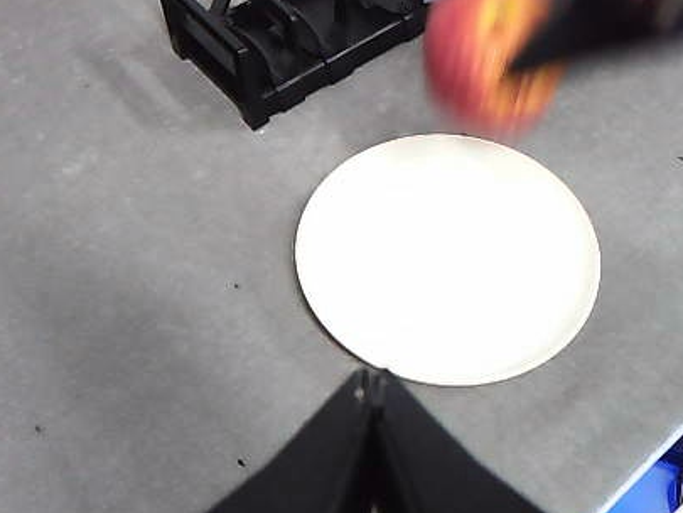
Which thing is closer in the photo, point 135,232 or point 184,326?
point 184,326

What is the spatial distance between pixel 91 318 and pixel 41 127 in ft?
0.606

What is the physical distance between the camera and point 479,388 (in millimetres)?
471

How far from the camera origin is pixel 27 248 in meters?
0.542

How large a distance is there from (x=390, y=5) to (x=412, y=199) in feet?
0.654

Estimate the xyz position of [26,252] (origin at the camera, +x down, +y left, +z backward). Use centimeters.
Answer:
(-0.3, 21.8, -54.1)

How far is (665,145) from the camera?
0.575m

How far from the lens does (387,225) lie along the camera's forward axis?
0.532 metres

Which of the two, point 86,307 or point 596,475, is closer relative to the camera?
point 596,475

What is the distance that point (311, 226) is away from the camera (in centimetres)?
52.2

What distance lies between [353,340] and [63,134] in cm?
29.3

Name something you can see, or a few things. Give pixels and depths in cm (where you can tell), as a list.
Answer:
- apple (493, 53)
- plate (447, 259): 51.6 cm

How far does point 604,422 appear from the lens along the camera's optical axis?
17.92 inches

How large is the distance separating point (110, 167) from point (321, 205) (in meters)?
0.169

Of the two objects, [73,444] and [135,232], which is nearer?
[73,444]

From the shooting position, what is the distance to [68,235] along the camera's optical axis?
0.547 m

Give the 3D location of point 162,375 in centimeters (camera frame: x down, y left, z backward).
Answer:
(7.4, 11.1, -48.5)

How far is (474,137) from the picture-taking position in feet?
1.878
